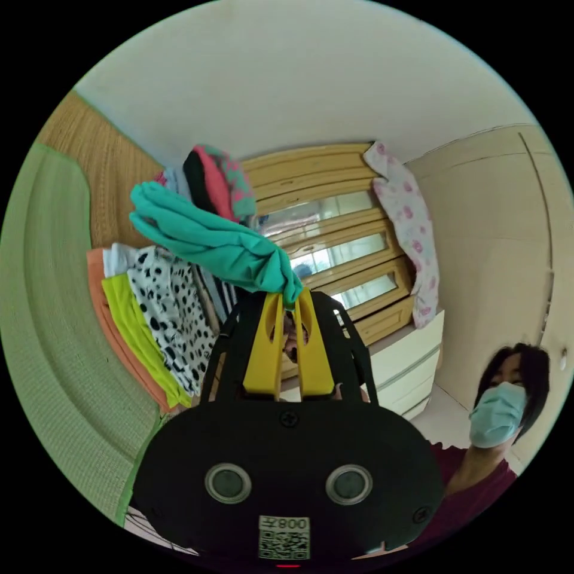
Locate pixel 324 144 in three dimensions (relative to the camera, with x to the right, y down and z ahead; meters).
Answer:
(0.417, -1.701, 1.468)

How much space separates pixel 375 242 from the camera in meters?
1.826

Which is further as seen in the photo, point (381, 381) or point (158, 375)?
point (381, 381)

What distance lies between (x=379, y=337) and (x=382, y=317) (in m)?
0.344

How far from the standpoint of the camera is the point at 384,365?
79.69 inches

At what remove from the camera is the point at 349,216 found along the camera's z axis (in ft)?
5.575

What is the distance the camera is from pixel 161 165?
31.79 inches

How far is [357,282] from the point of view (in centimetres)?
187.4

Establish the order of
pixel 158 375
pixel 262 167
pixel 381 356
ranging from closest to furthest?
pixel 158 375
pixel 262 167
pixel 381 356

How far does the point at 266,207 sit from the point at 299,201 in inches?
13.59

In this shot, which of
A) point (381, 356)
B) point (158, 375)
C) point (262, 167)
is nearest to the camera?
point (158, 375)

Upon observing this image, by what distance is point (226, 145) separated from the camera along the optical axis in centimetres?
105.3

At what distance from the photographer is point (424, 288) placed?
1.810 metres

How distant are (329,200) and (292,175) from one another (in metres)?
0.467

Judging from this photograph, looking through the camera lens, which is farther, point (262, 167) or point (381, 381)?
point (381, 381)

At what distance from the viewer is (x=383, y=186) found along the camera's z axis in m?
1.599

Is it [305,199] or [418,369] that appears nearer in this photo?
[305,199]

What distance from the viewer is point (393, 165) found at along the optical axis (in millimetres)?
1577

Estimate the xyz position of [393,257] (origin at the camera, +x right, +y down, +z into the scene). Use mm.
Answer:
(1327, -441, 1875)

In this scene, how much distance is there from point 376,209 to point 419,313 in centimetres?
155.8

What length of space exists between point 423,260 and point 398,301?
0.618 m

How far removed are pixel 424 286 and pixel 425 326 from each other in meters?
0.691

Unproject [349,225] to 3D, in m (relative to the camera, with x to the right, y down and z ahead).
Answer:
(0.677, -0.740, 1.725)
